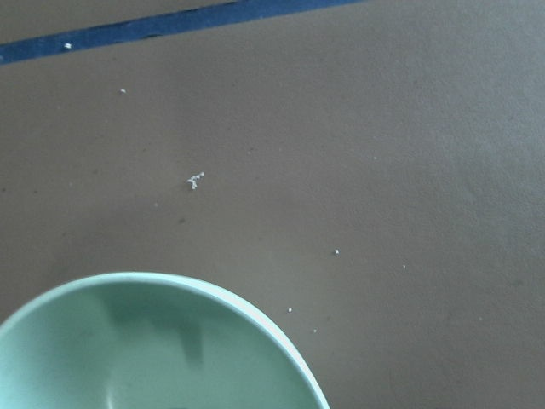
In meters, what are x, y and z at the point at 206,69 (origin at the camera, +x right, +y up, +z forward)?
(-0.032, 0.063, 0.185)

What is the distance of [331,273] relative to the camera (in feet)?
0.595

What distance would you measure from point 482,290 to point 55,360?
18.9 cm

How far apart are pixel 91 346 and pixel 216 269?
6.3 cm

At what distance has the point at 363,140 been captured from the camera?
180 mm

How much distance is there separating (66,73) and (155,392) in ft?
0.516

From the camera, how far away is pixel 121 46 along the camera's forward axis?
18.8cm

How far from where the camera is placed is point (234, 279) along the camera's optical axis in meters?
0.185

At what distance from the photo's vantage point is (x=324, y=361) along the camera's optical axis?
0.182 meters

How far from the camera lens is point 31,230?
0.633ft

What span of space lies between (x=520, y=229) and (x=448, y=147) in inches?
1.90

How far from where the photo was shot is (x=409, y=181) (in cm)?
17.8

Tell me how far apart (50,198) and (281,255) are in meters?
0.116

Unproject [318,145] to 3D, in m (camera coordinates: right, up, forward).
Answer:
(0.021, 0.027, 0.181)

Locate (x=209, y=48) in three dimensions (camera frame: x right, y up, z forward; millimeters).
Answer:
(-30, 73, 185)

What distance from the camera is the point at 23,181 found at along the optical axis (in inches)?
7.60

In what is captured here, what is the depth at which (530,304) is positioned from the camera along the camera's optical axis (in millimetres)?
175
